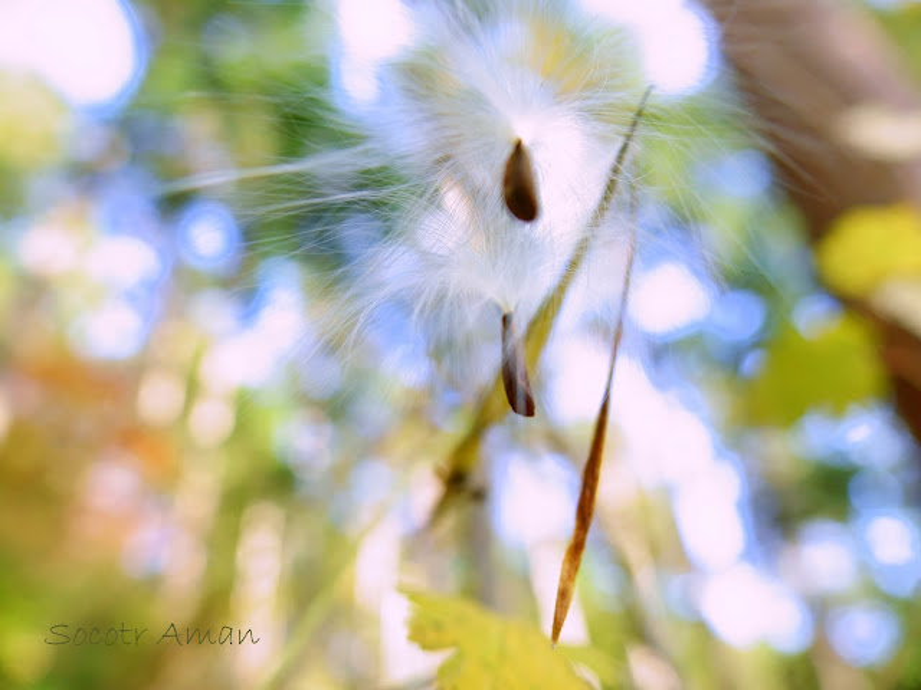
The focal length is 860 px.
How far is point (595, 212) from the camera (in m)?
0.073
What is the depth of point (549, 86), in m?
0.080
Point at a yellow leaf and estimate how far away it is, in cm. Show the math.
Location: (816, 373)
Edge pixels: (747, 401), (875, 348)
Span in the image = √((875 - 747)² + (401 - 348)²) = 139 px
Actual span ≈ 2.2 cm
Distance from the camera = focal length · actual span / span in the image = 860 · 2.2 / 139 = 13.6 cm
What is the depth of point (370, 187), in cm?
8.1
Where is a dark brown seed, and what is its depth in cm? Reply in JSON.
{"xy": [515, 371], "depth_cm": 6.3}
